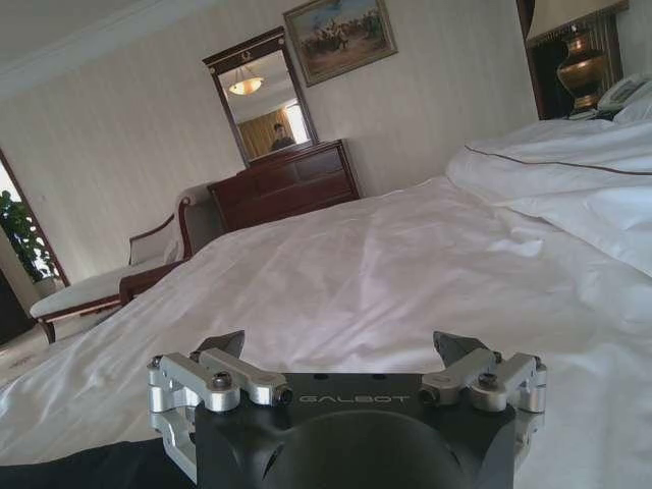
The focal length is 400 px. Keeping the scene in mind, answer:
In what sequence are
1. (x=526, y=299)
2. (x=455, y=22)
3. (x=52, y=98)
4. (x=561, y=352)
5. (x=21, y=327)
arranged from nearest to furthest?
(x=561, y=352) → (x=526, y=299) → (x=455, y=22) → (x=52, y=98) → (x=21, y=327)

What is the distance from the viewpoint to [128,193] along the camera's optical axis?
388.5 centimetres

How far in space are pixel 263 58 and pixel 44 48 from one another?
2028 millimetres

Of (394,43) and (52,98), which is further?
(52,98)

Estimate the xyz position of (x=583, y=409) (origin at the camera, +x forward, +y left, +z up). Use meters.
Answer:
(0.285, -0.189, -0.116)

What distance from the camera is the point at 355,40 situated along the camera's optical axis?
10.668 feet

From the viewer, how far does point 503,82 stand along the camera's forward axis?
3201mm

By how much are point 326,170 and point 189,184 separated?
144.6cm

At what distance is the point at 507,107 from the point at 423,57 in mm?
807

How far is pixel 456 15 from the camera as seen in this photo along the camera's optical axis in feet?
10.238

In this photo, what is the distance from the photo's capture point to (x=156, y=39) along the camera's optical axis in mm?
3458

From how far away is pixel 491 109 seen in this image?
128.73 inches

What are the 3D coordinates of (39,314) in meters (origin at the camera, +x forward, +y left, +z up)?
(3.508, 2.511, -0.586)

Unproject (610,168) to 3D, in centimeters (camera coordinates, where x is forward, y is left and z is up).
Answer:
(55.2, -40.5, 11.2)

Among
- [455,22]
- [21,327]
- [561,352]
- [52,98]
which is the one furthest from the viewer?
[21,327]

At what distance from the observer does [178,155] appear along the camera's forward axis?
3.717m

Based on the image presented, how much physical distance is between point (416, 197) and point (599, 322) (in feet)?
2.918

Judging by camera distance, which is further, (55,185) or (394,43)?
(55,185)

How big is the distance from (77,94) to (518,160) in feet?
13.468

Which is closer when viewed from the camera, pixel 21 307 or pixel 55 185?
pixel 55 185

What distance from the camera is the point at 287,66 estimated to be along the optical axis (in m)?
3.345

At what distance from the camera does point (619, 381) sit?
0.970ft

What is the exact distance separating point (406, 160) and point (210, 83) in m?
1.863
